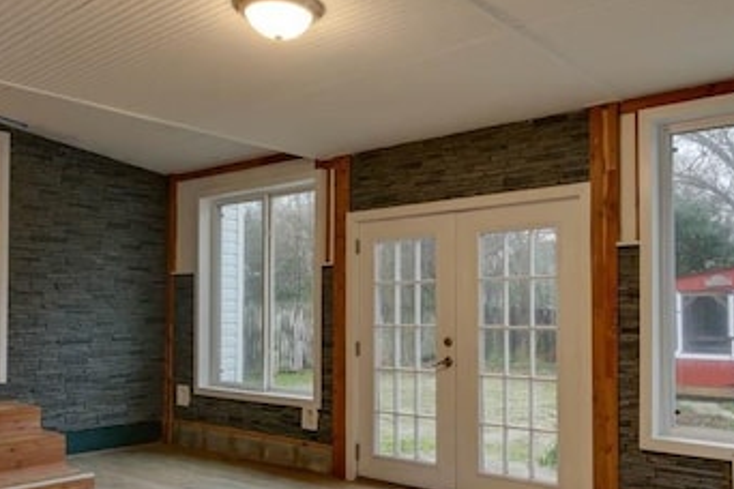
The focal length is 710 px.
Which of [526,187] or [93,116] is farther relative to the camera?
[93,116]

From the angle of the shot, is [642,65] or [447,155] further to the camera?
[447,155]

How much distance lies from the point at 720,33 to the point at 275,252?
391 centimetres

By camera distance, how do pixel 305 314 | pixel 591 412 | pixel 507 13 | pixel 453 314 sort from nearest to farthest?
pixel 507 13, pixel 591 412, pixel 453 314, pixel 305 314

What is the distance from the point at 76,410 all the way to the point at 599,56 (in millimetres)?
5032

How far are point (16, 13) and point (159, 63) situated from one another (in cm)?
68

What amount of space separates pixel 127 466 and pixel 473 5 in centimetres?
449

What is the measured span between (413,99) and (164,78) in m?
1.37

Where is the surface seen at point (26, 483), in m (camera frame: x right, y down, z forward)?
(-2.23, 1.59, 4.78)

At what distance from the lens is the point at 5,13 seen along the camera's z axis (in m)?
3.33

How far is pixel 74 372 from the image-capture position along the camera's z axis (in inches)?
241

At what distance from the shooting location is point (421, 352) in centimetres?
490

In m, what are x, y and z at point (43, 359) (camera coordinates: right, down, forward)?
(-2.62, 0.95, 5.97)

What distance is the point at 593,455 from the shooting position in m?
3.91

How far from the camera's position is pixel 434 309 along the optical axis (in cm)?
484

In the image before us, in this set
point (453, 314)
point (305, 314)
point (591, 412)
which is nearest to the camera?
point (591, 412)

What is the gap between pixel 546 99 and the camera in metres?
4.05

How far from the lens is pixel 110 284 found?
21.1 feet

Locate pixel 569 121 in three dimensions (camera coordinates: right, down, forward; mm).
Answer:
(1208, -725, 4213)

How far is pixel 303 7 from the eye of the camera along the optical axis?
9.81 feet

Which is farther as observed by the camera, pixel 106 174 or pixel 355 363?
pixel 106 174

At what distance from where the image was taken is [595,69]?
3567 millimetres

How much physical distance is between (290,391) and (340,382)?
0.70m
